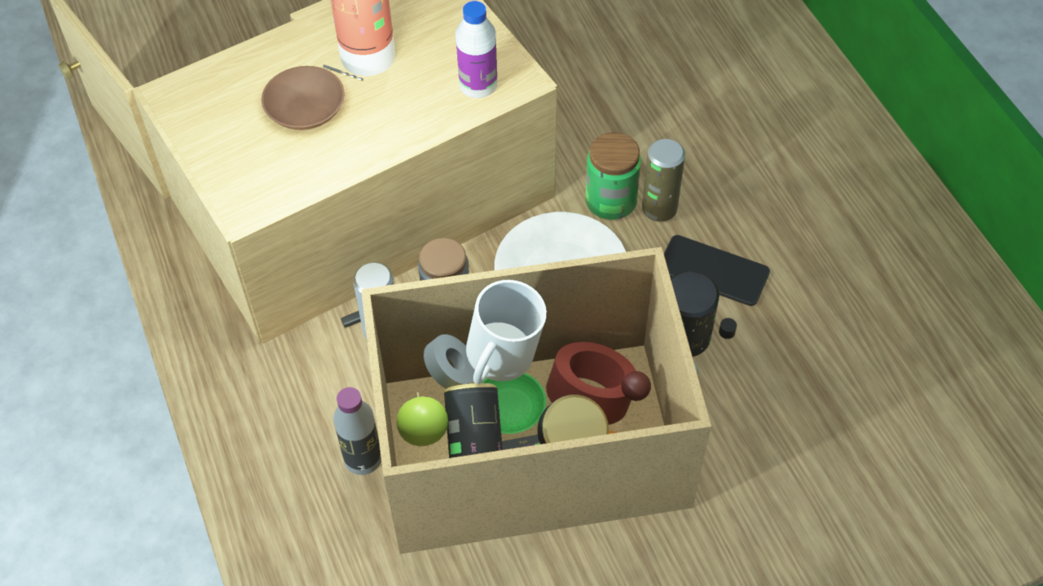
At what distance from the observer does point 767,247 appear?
6.430 ft

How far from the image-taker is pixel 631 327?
1.818 m

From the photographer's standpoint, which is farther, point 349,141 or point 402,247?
point 402,247

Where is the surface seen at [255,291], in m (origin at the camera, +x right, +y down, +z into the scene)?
(-0.353, -0.002, 1.778)

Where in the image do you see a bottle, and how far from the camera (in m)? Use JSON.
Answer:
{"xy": [477, 52], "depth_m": 1.738}

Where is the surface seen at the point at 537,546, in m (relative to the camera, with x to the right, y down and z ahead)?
(0.020, 0.322, 1.700)

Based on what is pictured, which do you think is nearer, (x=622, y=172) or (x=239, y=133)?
(x=239, y=133)

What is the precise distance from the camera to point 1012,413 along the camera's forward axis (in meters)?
1.802

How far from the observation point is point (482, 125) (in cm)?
178.8

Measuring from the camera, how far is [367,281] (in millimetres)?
1769

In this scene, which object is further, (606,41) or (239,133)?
(606,41)

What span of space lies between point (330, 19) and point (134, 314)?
3.961 ft

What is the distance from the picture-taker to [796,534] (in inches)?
67.17

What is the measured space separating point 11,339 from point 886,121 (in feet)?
6.066

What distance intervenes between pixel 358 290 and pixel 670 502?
0.490m

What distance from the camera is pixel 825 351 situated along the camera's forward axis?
185.9 centimetres

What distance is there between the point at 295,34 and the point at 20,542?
1.273 metres

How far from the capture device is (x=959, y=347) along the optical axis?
73.22 inches
